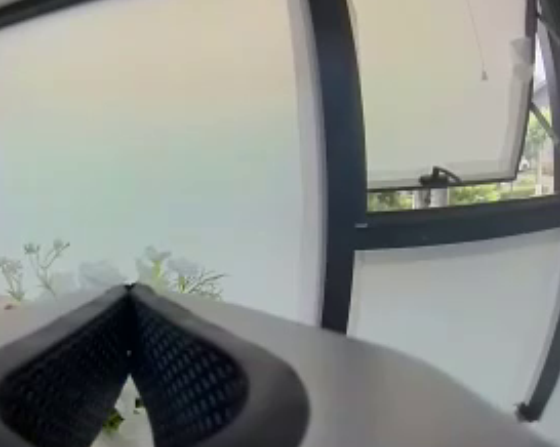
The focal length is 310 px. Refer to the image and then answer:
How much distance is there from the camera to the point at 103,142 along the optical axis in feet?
2.885

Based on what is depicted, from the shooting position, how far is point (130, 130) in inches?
34.55

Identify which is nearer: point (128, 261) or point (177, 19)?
point (177, 19)

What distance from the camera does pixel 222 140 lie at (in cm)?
90.6

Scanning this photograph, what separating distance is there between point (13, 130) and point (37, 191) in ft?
0.916

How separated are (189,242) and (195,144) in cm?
31.0

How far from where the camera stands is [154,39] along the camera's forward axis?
0.816m

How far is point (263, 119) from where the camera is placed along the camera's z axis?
902 mm

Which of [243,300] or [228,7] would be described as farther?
[243,300]

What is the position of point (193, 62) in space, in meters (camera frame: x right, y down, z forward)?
(-0.234, -0.487, 0.846)

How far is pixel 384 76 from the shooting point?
36.21 inches

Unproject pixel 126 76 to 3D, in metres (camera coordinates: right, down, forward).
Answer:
(-0.468, -0.466, 0.835)

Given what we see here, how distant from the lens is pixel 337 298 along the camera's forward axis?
936 millimetres

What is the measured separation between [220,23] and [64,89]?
603 millimetres

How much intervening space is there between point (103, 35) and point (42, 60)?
284mm

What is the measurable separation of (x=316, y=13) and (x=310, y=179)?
0.462 meters

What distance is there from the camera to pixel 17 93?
0.808 metres

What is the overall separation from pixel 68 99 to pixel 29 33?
1.187ft

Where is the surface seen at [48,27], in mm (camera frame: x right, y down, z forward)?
(-803, -710, 758)

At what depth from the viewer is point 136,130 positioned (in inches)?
34.59
